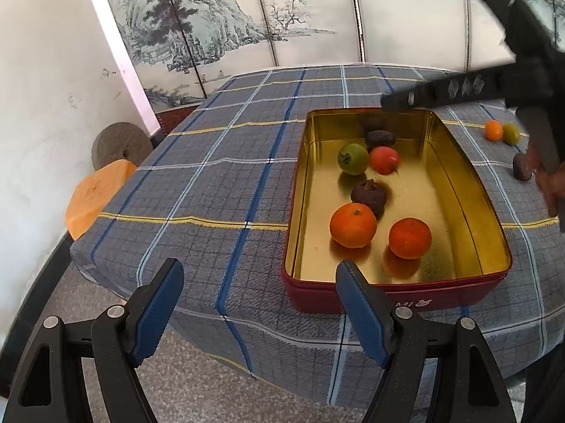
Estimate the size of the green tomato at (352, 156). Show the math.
Physical size ≈ 3.5 cm
Edges: (352, 143), (352, 176)
Apparent size = 176 - 143 = 33 px
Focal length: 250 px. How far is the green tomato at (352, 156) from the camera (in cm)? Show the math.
Depth = focal length * physical size / apparent size = 250 * 3.5 / 33 = 26.5 cm
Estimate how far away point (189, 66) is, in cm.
128.3
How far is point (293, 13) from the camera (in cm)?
87.2
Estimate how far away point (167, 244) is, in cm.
25.0
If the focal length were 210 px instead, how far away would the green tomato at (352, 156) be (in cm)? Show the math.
Depth = focal length * physical size / apparent size = 210 * 3.5 / 33 = 22.3 cm
